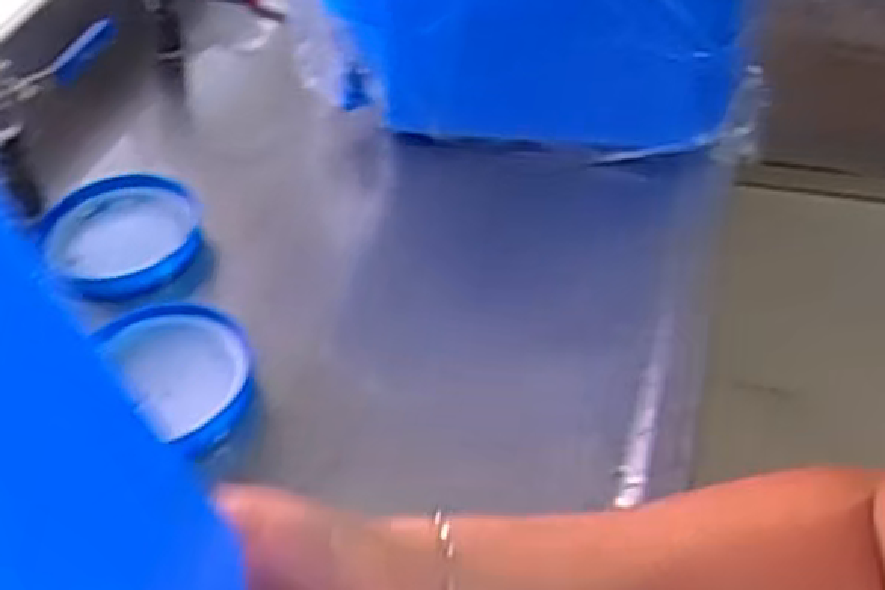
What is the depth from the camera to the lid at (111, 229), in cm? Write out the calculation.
Opposite edges: (38, 238), (204, 238)
True size across the line of sight ≈ 12.8 cm
Size in the image = 204 − 38 = 166 px
Focal length ≈ 1100 px
Depth = focal length × true size / size in the image = 1100 × 12.8 / 166 = 84.8 cm
